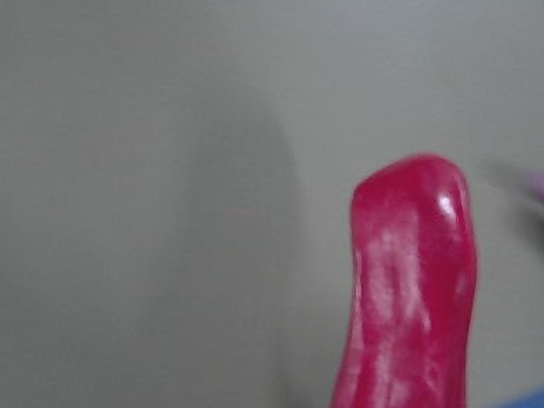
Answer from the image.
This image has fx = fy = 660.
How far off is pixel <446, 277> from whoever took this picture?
5.0 inches
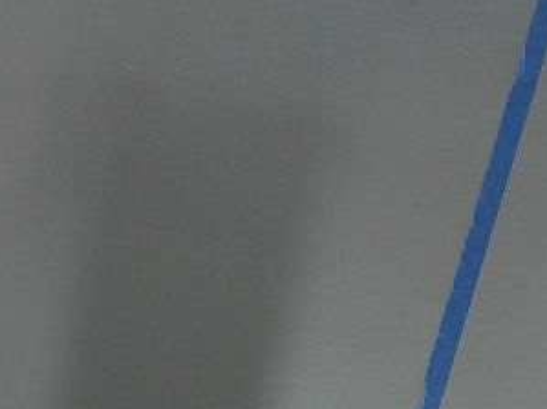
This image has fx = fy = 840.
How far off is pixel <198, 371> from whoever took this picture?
14.6 inches
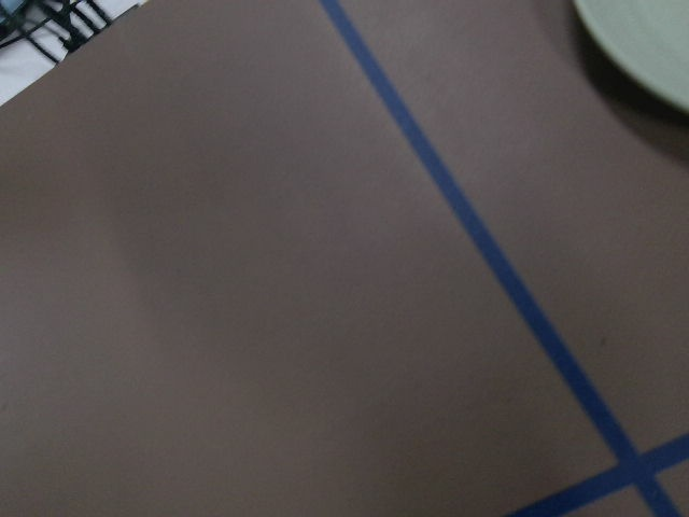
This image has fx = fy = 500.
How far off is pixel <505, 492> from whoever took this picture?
9.6 inches
